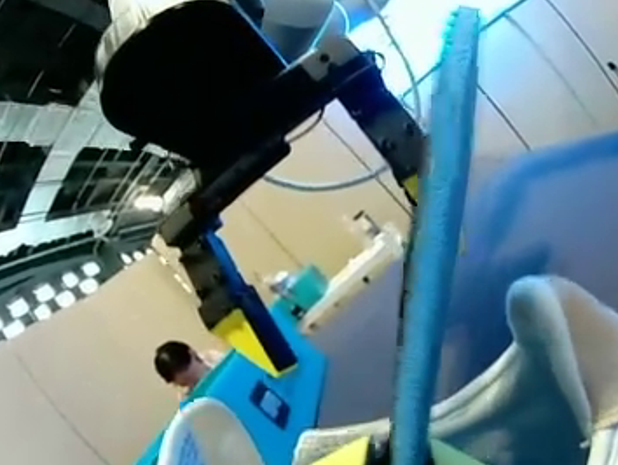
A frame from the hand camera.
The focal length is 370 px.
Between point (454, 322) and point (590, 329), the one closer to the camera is point (590, 329).
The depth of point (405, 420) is 3.0 inches.
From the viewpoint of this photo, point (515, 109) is 71.2 inches away.
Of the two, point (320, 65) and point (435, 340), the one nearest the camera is point (435, 340).
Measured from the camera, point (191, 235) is 7.0 inches away.
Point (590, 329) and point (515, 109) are 86.0 inches apart.
